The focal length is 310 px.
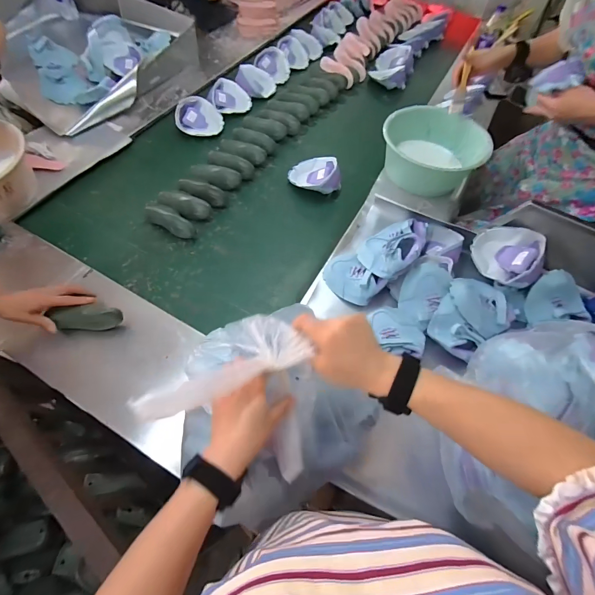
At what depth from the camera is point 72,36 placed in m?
1.410

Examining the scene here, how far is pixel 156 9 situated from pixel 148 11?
0.035 m

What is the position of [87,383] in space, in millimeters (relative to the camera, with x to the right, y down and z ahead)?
(-437, 179, 654)

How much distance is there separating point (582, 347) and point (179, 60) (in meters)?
1.522

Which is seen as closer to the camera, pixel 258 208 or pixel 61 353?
pixel 61 353

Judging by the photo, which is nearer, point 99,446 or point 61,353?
point 61,353

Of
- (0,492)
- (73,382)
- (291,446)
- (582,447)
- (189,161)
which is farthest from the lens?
(189,161)

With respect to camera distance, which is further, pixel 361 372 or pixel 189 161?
pixel 189 161

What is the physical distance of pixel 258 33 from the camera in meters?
1.461

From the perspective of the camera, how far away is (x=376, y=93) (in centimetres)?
132.3

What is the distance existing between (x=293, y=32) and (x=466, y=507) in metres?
1.754

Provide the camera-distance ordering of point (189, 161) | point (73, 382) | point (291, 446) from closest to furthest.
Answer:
point (291, 446) < point (73, 382) < point (189, 161)

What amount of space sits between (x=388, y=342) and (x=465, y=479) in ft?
0.891

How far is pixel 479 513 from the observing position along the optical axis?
45.7cm

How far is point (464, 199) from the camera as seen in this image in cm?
125.6

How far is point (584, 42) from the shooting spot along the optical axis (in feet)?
2.105

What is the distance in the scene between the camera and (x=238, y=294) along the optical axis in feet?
2.640

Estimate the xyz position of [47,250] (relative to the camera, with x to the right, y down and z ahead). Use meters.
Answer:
(-0.638, -0.119, 0.802)

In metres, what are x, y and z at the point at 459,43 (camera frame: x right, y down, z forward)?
(0.842, -1.319, 1.636)

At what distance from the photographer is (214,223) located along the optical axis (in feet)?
2.972

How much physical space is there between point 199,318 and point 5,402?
362 millimetres

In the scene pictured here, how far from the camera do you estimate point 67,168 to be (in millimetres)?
953

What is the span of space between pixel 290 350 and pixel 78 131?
1.107 metres
